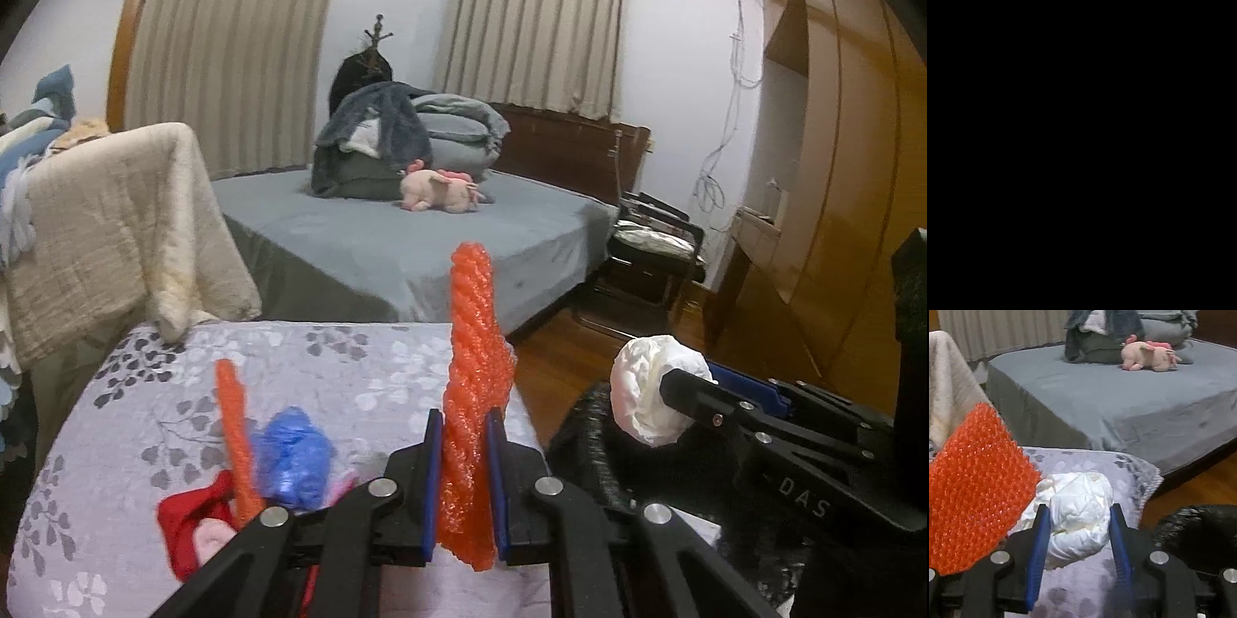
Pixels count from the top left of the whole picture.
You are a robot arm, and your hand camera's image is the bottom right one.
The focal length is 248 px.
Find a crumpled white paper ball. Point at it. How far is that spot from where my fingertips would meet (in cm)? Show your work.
Where the fingertips would meet: pixel (1081, 520), depth ≈ 12.9 cm
Crumpled white paper ball: pixel (1078, 530), depth ≈ 11.4 cm
Ahead = object depth - fingertip depth = 11.4 - 12.9 = -1.5 cm
Right of the fingertips ≈ -0.2 cm
Down from the fingertips ≈ 0.1 cm
Total distance = sqrt(ahead^2 + right^2 + down^2) = sqrt((-1.5)^2 + (-0.2)^2 + 0.1^2) = 1.5 cm
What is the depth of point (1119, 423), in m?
0.76
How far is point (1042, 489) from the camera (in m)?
0.12
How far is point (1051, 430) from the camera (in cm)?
94.5
